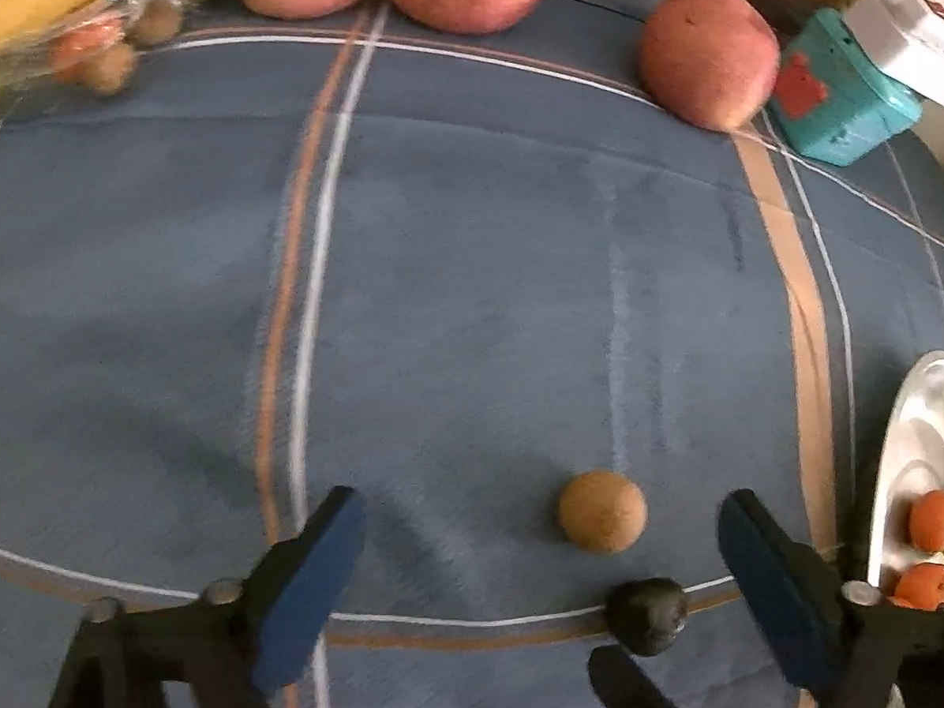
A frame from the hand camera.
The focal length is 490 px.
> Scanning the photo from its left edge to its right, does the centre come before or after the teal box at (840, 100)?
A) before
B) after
A
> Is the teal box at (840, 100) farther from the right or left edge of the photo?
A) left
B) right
A
